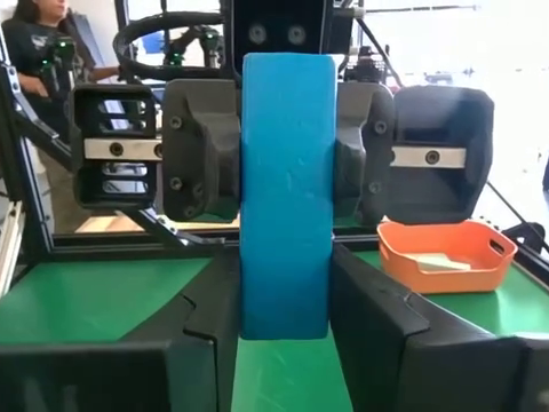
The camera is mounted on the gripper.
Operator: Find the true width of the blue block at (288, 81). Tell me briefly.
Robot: Approximately 2.3 cm.
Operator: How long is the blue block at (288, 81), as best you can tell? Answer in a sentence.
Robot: I make the blue block at (288, 81) about 7.4 cm.
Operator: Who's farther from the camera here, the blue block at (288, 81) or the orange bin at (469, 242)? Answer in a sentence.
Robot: It would be the orange bin.
